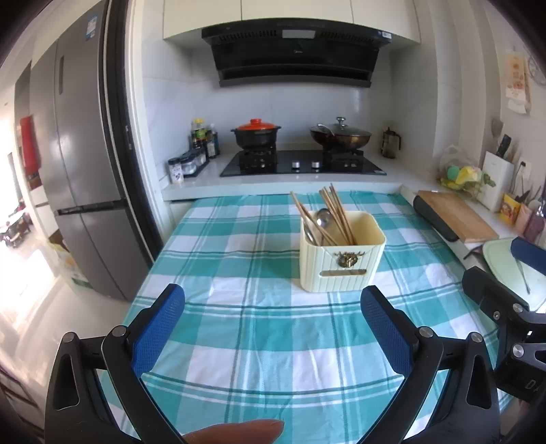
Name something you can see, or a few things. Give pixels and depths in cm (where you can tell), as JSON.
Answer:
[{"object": "wok", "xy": [340, 137], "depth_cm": 84.7}, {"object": "red-lidded pot", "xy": [256, 135], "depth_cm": 91.5}, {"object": "stove", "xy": [300, 166], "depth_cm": 94.1}, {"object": "tall fridge", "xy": [78, 191]}, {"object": "metal spoon", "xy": [323, 217], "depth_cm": 45.0}, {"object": "teal plaid tablecloth", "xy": [239, 273], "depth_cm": 48.0}]

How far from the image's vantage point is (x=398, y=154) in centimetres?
108.7

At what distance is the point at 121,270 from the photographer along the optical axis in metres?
1.03

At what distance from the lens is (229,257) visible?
533 millimetres

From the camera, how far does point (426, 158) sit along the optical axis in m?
0.82

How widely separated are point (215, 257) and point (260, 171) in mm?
504

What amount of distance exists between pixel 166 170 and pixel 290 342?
0.86 meters

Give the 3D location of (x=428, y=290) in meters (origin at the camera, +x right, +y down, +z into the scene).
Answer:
(0.370, 0.152, 0.377)

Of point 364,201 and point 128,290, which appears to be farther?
point 128,290

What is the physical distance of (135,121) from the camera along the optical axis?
1.935 ft

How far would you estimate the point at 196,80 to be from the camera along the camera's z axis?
102.8 centimetres

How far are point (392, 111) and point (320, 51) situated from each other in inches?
23.94

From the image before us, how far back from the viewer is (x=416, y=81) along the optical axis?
0.71 meters

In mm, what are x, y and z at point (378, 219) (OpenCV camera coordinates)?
(360, -23, 644)

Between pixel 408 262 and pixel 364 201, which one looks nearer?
pixel 408 262

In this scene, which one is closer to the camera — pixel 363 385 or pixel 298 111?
pixel 363 385

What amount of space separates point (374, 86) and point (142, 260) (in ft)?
5.62

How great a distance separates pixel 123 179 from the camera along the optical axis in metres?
0.70
